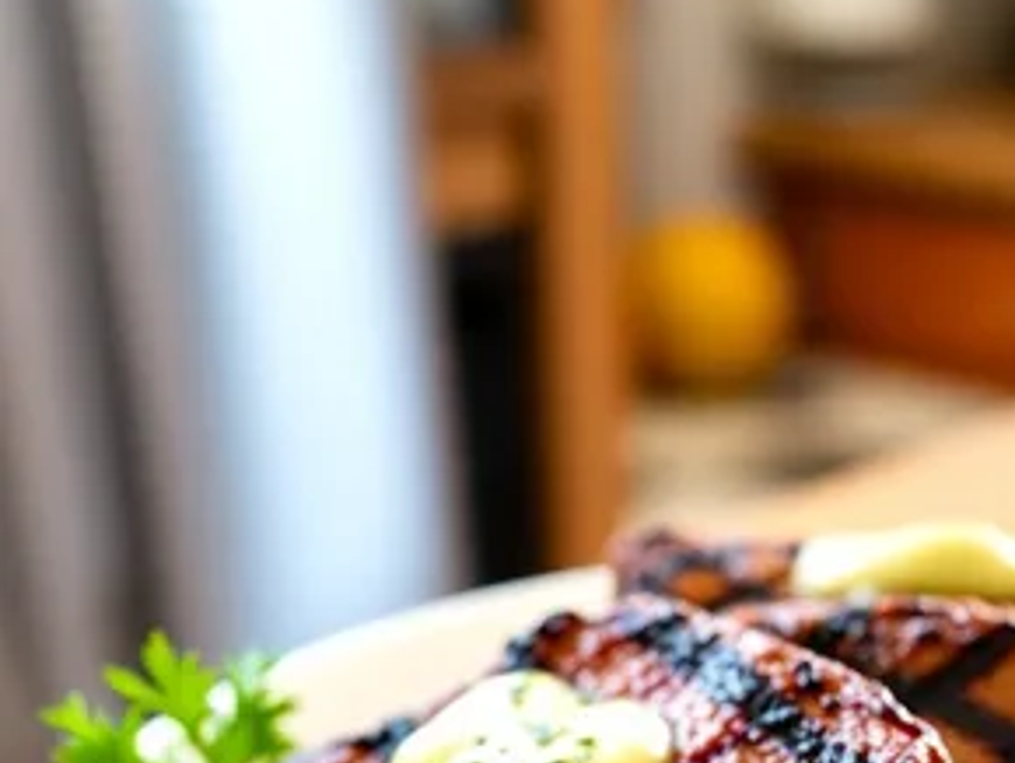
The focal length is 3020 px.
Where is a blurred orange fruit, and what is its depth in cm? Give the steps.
Location: (708, 302)
Edges: (698, 215), (722, 390)
Size in pixels = sqrt((722 - 698)^2 + (390 - 215)^2) = 177 px
Physical size: about 8.8 cm
Depth = focal length * physical size / size in pixels = 3020 * 8.8 / 177 = 150.1 cm
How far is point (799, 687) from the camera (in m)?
0.463
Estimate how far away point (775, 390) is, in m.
1.541
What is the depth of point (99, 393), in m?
0.952
